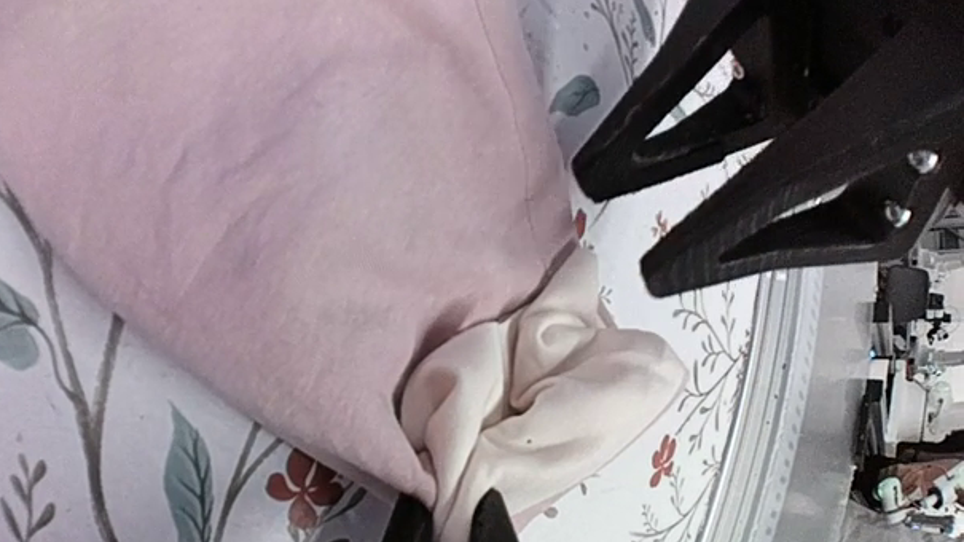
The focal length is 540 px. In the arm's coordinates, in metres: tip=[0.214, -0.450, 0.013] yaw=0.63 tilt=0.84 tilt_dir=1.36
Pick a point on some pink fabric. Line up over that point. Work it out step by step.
Pink fabric: at (242, 78)
Going straight down, the gripper lands at: (415, 495)
Error right in the picture ≈ -0.040 m
Error up in the picture ≈ 0.075 m
Picture right, in the arm's axes = (cos(yaw), sin(yaw)) = (cos(0.63), sin(0.63)) = (0.808, 0.589)
Picture up, in the arm's axes = (-sin(yaw), cos(yaw)) = (-0.589, 0.808)
Move = error right × picture right + error up × picture up = -0.040 × (0.808, 0.589) + 0.075 × (-0.589, 0.808) = (-0.076, 0.037) m
Goal = tip + move = (0.214, -0.450) + (-0.076, 0.037) = (0.138, -0.413) m
Length of the move = √((-0.076)² + 0.037²) = 0.085 m
Already lined up (within 0.02 m)? 0.085 ≥ 0.02, so no
